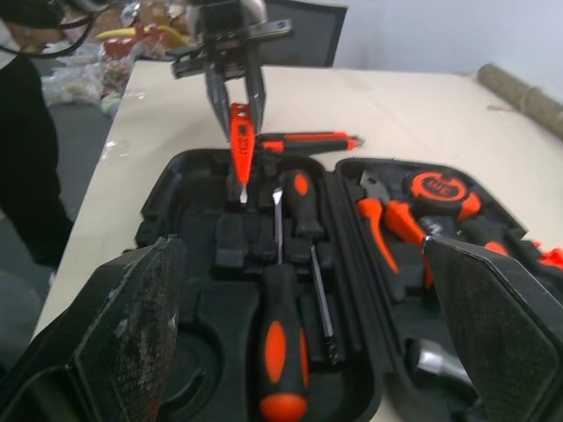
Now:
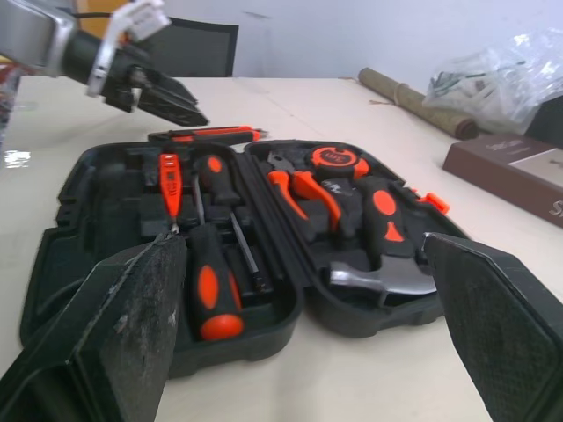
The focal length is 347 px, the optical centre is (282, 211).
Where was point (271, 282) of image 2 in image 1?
[345, 349]
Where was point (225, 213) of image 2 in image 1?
[306, 249]
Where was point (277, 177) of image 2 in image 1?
[368, 207]
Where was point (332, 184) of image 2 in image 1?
[433, 223]
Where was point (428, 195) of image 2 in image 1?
[556, 252]
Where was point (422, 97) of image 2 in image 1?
[559, 108]
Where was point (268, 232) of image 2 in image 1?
[350, 285]
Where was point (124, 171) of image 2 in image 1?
[209, 180]
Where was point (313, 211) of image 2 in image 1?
[406, 259]
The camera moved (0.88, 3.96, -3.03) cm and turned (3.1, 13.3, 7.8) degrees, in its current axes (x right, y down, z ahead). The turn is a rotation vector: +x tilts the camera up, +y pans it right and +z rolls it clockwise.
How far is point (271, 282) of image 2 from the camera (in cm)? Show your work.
Match in image 1: (345, 349)
Lens distortion: small
Without the rotation = (345, 349) rotated by (-3.1, -13.3, -7.8) degrees = (284, 364)
Parallax in y = 364 - 282 = 82 px
Pixels from centre = 364 - 211 = 153 px
Depth = (focal length · move down - pixels from centre · move ahead) / parallax = (347 · 3.96 - 153 · (-3.03)) / 82 = (1374.12 - (-463.59)) / 82 = 1837.71 / 82 = 22.4 cm
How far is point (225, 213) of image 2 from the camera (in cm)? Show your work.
Match in image 1: (306, 249)
Lens distortion: small
Without the rotation = (306, 249) rotated by (-3.1, -13.3, -7.8) degrees = (231, 270)
Parallax in y = 270 - 213 = 57 px
Pixels from centre = 270 - 211 = 59 px
Depth = (focal length · move down - pixels from centre · move ahead) / parallax = (347 · 3.96 - 59 · (-3.03)) / 57 = (1374.12 - (-178.77)) / 57 = 1552.89 / 57 = 27.2 cm
